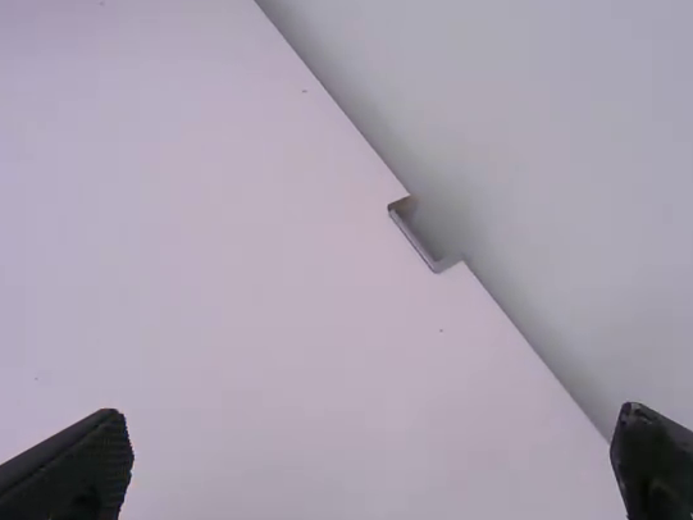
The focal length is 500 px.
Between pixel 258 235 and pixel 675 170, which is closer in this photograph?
pixel 675 170

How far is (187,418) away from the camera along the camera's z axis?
256 mm

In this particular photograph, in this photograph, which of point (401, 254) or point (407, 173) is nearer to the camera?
point (401, 254)

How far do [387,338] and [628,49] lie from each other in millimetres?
216

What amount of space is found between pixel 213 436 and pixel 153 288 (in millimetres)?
88

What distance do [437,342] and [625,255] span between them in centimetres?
13.0

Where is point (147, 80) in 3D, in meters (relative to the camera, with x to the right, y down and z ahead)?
(-0.143, -0.130, 0.365)

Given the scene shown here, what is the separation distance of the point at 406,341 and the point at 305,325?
67 mm

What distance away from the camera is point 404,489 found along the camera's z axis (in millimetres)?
273

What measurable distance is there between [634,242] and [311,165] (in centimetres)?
22.5

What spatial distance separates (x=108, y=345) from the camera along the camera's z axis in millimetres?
261

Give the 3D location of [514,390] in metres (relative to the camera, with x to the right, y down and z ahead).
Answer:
(0.113, 0.087, 0.334)

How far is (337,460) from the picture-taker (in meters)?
0.270

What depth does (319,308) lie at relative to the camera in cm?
31.5

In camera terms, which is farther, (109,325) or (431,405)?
(431,405)

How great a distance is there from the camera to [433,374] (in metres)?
0.319

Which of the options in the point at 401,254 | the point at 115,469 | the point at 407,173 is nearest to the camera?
the point at 115,469

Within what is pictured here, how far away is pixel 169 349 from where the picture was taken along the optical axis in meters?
0.270

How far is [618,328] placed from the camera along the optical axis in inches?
12.76

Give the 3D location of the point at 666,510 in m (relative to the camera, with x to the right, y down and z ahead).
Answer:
(0.052, 0.041, 0.080)

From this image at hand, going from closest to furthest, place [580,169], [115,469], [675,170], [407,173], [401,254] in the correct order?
[115,469] → [675,170] → [580,169] → [401,254] → [407,173]

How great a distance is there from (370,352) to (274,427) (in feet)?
0.246

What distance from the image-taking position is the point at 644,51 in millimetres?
256
